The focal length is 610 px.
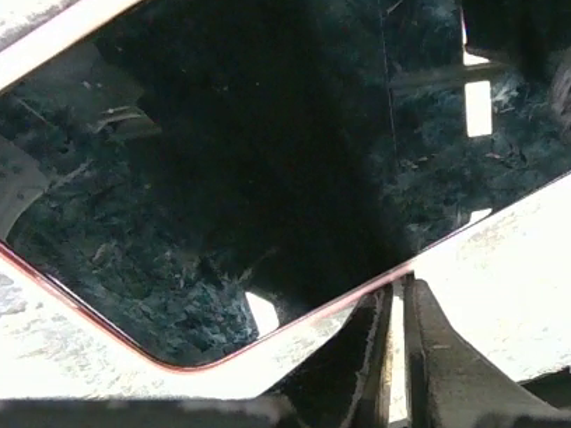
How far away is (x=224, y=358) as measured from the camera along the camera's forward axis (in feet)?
0.478

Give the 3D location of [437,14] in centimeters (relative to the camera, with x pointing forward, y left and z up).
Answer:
(10.5, -2.7, 3.6)

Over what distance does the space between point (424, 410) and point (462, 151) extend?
0.212 ft

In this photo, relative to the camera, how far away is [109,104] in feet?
0.362

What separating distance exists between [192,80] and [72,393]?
3.38 inches

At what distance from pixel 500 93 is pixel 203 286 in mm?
73

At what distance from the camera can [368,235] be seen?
0.130m

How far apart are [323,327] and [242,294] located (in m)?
0.028

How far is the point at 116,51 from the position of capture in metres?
0.106

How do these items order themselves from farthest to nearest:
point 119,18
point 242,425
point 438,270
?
1. point 438,270
2. point 119,18
3. point 242,425

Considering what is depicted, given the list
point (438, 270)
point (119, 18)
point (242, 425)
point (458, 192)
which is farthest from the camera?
point (438, 270)

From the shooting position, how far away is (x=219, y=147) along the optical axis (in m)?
0.116

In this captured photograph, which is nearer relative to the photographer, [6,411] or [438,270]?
[6,411]

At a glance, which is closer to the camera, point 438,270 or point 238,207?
point 238,207

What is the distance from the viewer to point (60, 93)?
0.357 ft

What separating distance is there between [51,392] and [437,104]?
0.363 ft

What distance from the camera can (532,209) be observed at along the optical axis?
14.1cm

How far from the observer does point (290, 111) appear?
113 mm

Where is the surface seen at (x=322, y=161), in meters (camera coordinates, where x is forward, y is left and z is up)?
(0.119, -0.008, 0.010)

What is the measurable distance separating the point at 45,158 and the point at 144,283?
0.103ft

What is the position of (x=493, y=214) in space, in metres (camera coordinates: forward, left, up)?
(0.131, -0.047, 0.000)

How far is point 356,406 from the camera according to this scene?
7.4 cm

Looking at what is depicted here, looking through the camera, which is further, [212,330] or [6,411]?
[212,330]
